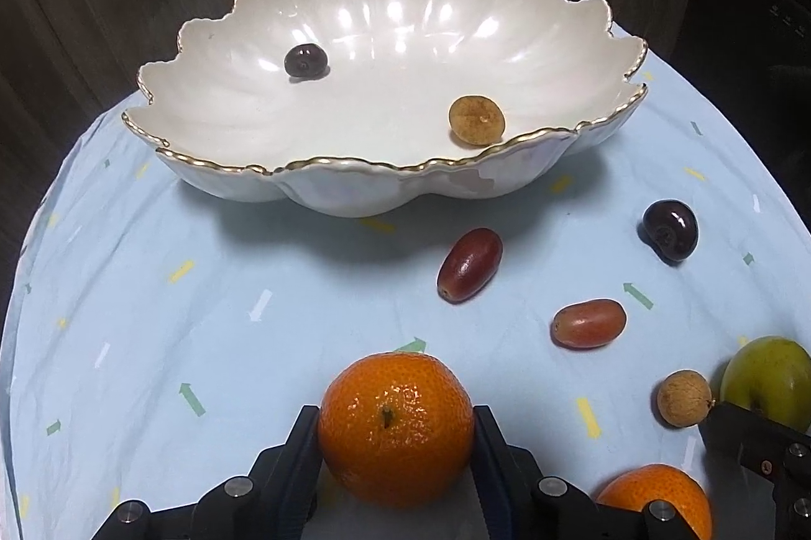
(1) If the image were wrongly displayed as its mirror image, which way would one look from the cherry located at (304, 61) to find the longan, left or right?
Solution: left
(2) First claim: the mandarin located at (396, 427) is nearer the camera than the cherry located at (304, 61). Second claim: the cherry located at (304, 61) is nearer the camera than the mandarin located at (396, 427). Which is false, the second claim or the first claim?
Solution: the second claim
